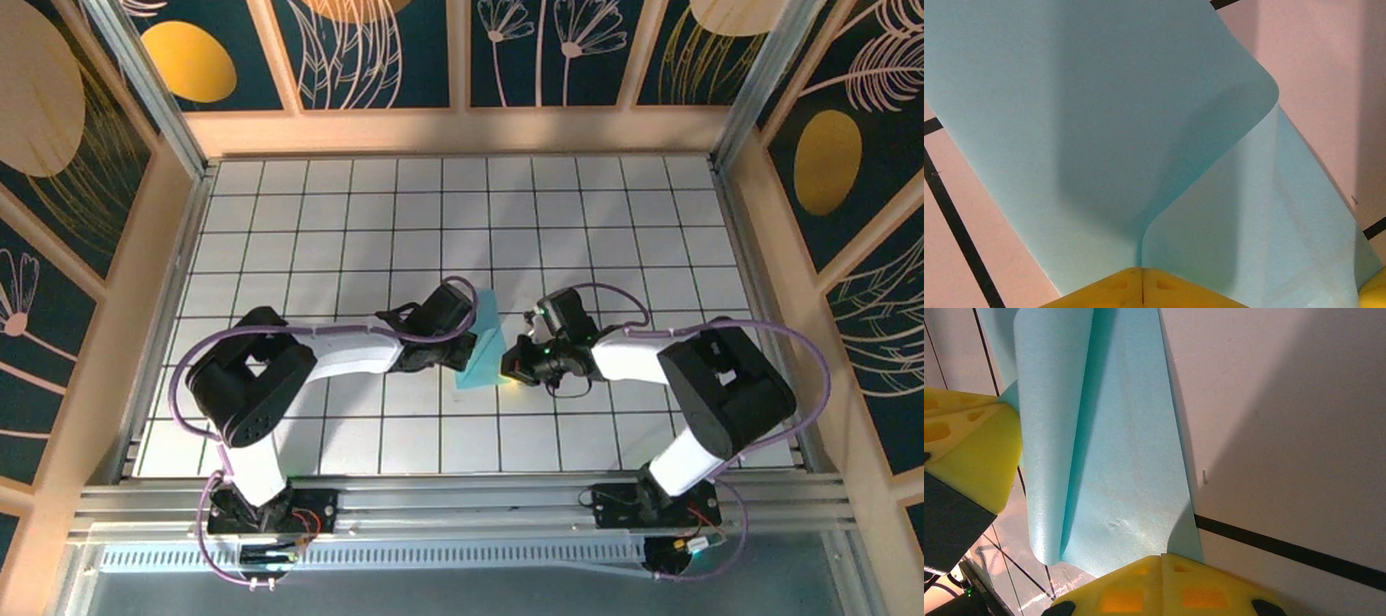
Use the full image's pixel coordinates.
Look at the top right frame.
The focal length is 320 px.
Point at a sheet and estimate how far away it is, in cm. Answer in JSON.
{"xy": [1080, 95], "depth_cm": 10.4}
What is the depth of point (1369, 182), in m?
0.118
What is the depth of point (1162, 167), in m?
0.106
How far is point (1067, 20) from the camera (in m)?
0.105
